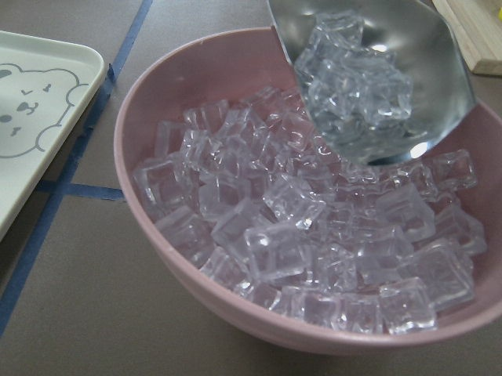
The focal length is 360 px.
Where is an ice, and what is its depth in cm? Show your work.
Position in the image: (185, 230)
Endpoints: (169, 214), (210, 254)
Apparent size = √((210 − 169)² + (254 − 214)²) = 57 px
Real size ≈ 2.7 cm
Distance = focal length × real size / apparent size = 360 × 2.7 / 57 = 17.1 cm
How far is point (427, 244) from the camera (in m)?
0.185
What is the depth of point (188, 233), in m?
0.175
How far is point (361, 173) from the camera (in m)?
0.206
